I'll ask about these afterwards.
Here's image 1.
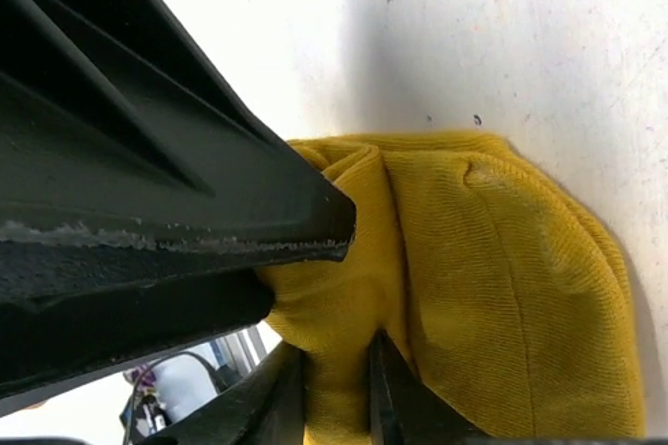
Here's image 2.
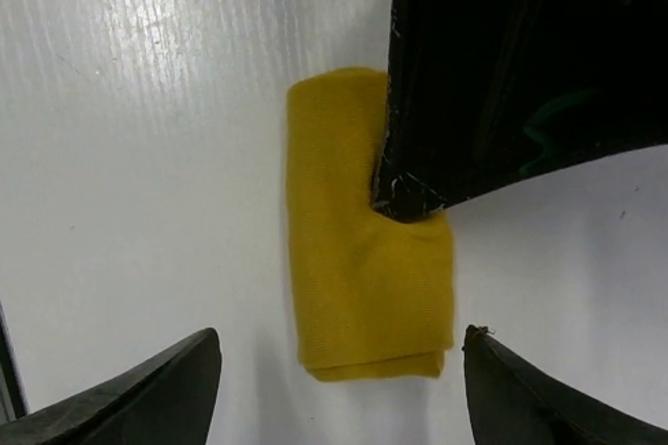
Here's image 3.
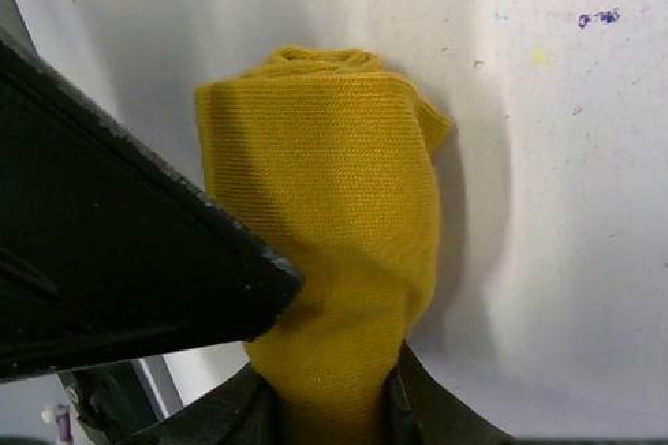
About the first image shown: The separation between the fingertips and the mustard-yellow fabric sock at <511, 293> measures 5.5 cm.
